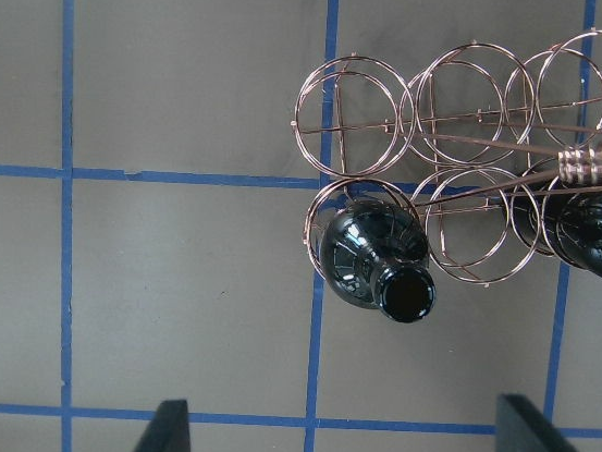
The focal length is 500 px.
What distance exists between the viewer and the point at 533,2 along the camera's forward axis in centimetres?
45.7

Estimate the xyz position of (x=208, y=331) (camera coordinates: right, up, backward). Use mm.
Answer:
(-91, -104, -498)

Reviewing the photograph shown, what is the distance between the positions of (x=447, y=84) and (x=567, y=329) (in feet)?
0.880

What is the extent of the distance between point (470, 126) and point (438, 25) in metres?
0.098

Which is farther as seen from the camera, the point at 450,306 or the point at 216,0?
the point at 450,306

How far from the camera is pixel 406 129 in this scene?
47.4 centimetres

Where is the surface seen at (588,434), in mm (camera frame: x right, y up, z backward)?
(292, -212, -510)

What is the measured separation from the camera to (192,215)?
483 mm

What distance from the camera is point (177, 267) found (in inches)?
19.29

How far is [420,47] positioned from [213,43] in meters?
0.192

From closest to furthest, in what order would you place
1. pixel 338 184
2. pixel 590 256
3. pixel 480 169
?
pixel 590 256 < pixel 338 184 < pixel 480 169

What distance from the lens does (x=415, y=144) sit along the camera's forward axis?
18.73 inches

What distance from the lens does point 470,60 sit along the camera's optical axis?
1.523 feet

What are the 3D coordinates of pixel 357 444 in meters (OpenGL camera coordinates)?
(0.057, -0.222, -0.512)

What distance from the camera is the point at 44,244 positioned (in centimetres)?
48.7

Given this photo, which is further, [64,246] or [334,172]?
[64,246]

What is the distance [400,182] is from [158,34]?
264mm

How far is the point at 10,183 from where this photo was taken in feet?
1.575

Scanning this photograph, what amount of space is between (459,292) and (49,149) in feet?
1.367

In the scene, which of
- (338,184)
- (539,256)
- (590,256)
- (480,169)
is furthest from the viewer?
(539,256)

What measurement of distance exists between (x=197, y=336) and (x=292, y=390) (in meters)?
0.109

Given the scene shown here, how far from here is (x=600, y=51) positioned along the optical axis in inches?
18.20

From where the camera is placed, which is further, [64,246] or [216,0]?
[64,246]
